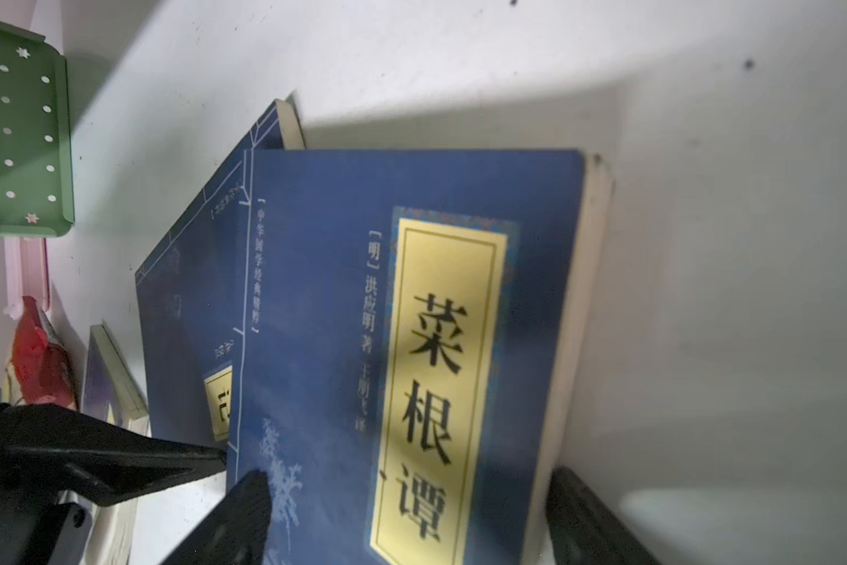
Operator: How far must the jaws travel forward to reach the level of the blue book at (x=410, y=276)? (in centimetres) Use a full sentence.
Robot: The remaining forward travel before the fingers are even with the blue book at (x=410, y=276) is 2.5 centimetres.
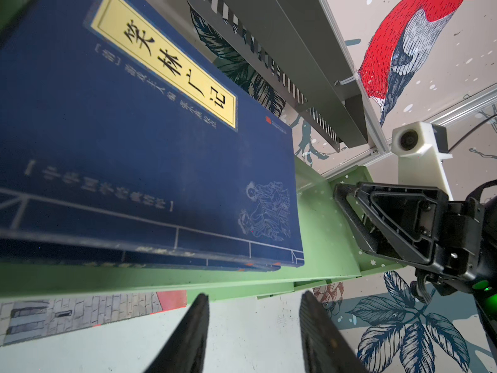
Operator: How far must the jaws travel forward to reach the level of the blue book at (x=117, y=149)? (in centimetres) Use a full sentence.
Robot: The remaining forward travel before the fingers are even with the blue book at (x=117, y=149) is 2.2 centimetres.
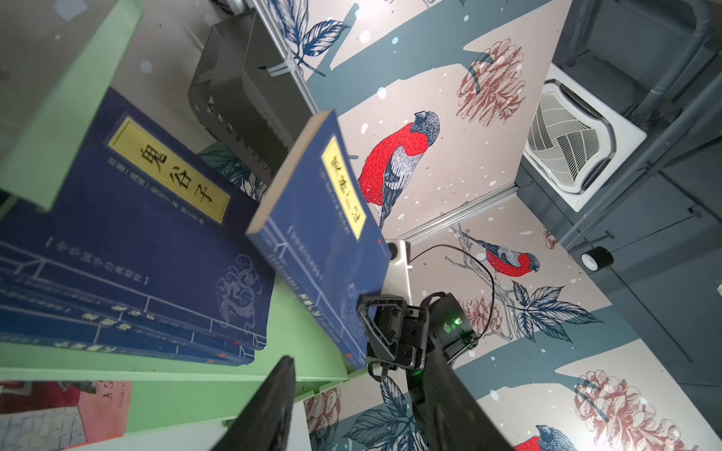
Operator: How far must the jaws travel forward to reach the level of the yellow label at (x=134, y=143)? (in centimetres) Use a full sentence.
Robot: The remaining forward travel before the fingers are even with the yellow label at (x=134, y=143) is 11.5 centimetres.
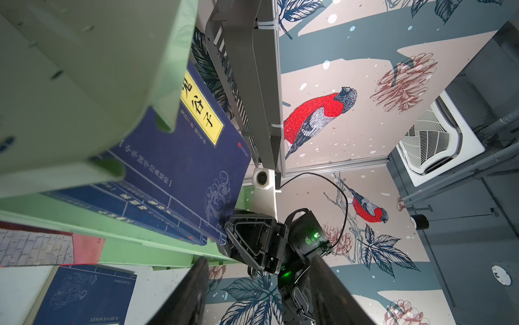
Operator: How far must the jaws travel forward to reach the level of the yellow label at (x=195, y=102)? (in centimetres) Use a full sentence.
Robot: The remaining forward travel before the fingers are even with the yellow label at (x=195, y=102) is 12.3 centimetres.
